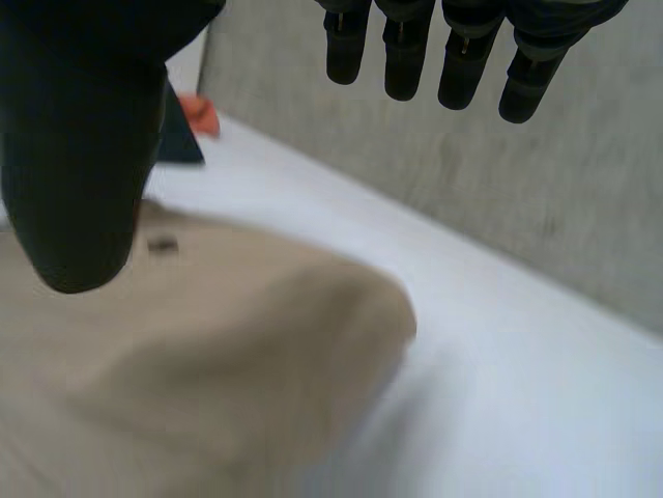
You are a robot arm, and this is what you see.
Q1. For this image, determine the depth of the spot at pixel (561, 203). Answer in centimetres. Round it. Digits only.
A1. 58

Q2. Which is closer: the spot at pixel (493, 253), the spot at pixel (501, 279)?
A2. spot at pixel (501, 279)

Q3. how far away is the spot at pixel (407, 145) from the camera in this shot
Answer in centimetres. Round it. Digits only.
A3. 69

